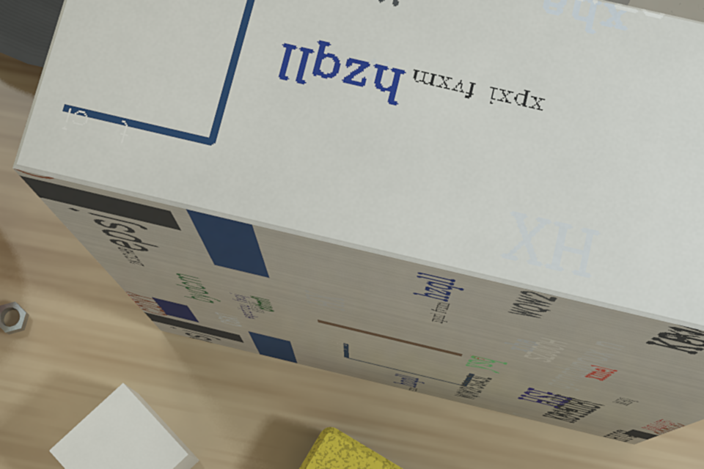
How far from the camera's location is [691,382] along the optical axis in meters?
0.316

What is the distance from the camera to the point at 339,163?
0.871 ft

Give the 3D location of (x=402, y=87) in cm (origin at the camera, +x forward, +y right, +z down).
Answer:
(26.9, 1.0, -2.9)

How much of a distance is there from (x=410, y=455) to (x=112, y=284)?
0.119 metres

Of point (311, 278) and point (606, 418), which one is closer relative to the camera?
point (311, 278)

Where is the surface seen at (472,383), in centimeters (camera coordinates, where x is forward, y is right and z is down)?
(40.8, 3.6, 4.5)

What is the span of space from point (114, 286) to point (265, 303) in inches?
5.22

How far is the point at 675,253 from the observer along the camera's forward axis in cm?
26.1

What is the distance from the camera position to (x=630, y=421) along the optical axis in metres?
0.405

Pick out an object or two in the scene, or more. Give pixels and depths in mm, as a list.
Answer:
- block (123, 438): 429 mm

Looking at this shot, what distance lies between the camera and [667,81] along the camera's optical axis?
10.59 inches

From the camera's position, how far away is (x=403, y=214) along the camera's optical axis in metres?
0.263

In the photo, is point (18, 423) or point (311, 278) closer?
point (311, 278)

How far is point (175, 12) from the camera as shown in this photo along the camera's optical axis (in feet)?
0.894

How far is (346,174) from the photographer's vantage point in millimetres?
265

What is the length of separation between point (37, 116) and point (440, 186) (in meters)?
0.081

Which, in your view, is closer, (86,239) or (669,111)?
(669,111)

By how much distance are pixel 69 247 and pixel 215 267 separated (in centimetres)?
17.0
